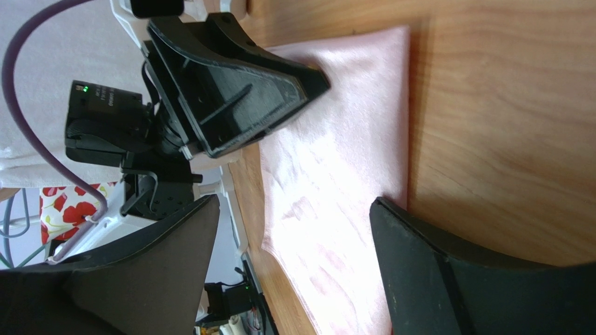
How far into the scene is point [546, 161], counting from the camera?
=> About 7.7 centimeters.
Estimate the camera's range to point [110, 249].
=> About 8.4 centimeters.
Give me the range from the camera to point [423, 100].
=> About 11.3 centimeters.
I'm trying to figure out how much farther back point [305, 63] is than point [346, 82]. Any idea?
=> About 3.6 centimeters.
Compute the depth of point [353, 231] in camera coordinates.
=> About 18.9 centimeters.
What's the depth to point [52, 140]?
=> About 43.6 centimeters.
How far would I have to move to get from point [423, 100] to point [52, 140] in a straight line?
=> About 51.7 centimeters.
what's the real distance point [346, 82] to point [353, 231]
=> About 9.1 centimeters.
